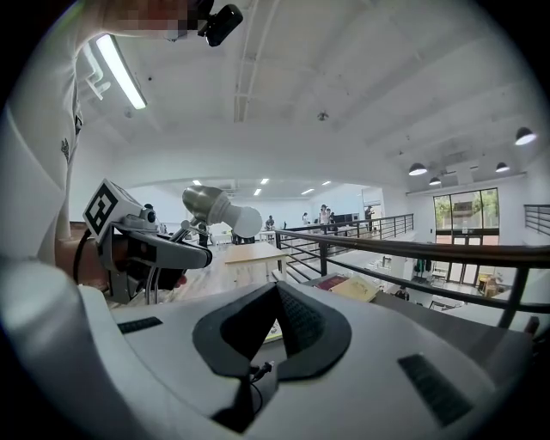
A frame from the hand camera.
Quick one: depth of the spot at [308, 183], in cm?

498.4 cm

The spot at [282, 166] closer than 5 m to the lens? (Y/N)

Y

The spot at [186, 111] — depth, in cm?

181.0 cm

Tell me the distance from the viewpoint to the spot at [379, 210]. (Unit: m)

4.332 m

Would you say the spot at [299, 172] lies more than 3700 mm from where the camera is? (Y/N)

N

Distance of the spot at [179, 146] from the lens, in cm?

212.3 cm

